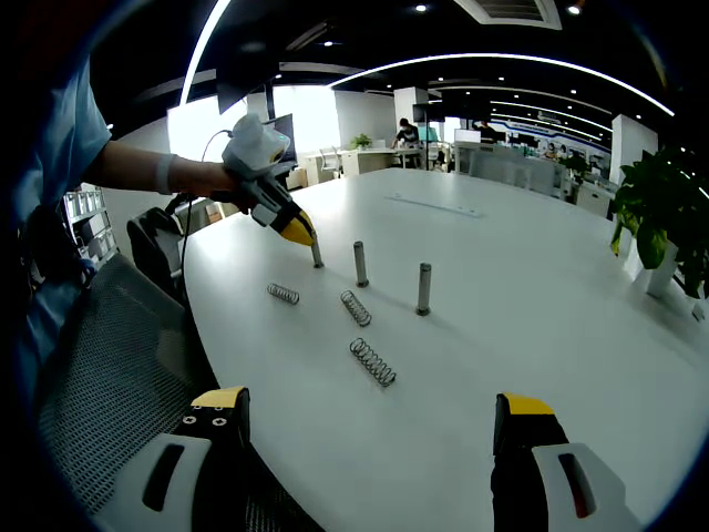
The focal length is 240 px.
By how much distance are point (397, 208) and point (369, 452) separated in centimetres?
52.7

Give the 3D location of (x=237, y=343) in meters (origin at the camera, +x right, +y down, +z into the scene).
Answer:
(-0.143, 0.069, 0.229)

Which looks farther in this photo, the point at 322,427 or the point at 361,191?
the point at 361,191

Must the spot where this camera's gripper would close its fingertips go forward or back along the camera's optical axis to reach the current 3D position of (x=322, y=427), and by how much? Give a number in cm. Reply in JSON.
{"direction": "forward", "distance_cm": 2.7}

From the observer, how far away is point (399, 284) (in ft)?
0.980

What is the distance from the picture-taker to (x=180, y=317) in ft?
0.910

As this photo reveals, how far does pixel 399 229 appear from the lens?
0.449 meters

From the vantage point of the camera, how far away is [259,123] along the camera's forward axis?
0.690 feet

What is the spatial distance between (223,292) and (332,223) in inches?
11.23

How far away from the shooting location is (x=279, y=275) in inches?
13.46

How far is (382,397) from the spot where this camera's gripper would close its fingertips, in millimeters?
57

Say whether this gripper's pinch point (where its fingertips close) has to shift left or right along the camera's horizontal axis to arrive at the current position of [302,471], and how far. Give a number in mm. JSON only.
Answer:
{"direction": "left", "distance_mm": 48}

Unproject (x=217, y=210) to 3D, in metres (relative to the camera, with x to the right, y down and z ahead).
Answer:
(-2.529, -1.218, 3.326)

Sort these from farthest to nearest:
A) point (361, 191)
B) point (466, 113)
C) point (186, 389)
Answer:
point (466, 113), point (361, 191), point (186, 389)

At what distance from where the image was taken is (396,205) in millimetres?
587

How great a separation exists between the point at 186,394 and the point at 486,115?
3.288m

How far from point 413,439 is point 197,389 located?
0.227 meters

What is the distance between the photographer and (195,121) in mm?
2235

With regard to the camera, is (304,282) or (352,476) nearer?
(352,476)

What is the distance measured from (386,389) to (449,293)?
0.490 feet

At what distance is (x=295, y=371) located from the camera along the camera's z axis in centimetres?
19.8

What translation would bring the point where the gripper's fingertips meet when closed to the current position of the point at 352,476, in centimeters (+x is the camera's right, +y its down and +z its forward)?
(-1.2, 7.0, -0.7)

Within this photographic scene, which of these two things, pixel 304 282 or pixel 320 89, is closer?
pixel 304 282

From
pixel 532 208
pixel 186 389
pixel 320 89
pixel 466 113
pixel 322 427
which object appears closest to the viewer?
pixel 322 427

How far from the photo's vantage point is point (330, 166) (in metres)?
3.675

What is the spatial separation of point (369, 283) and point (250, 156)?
0.725ft

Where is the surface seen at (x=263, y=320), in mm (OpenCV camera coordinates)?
(-121, 47, 258)
